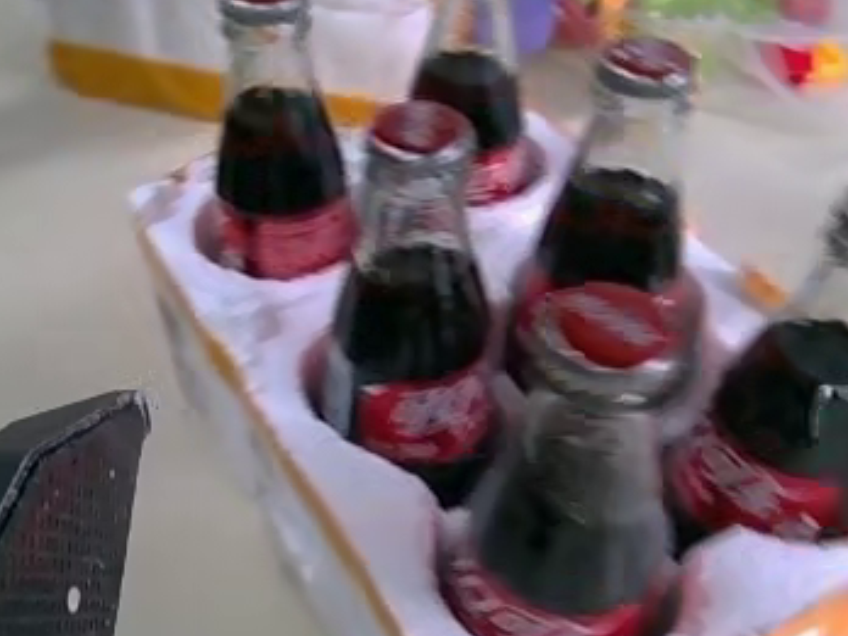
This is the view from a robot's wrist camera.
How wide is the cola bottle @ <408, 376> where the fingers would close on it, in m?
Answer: 0.042 m
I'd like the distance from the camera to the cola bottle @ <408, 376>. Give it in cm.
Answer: 26.6 cm
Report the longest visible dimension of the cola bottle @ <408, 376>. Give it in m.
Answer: 0.102 m
